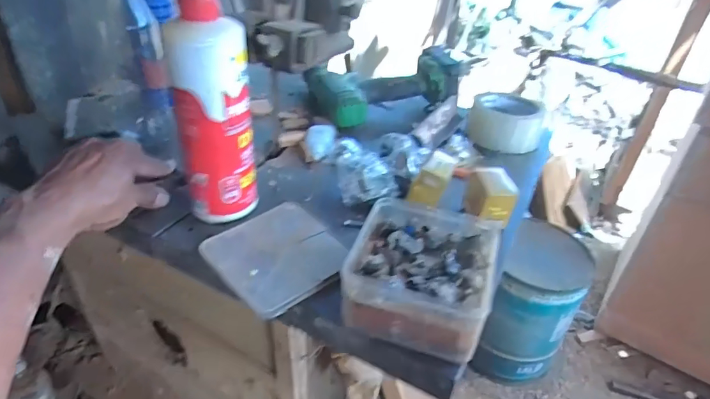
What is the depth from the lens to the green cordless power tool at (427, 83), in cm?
68.0
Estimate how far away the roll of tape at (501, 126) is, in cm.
64.1
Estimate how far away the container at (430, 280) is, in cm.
37.7
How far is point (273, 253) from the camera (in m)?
0.409
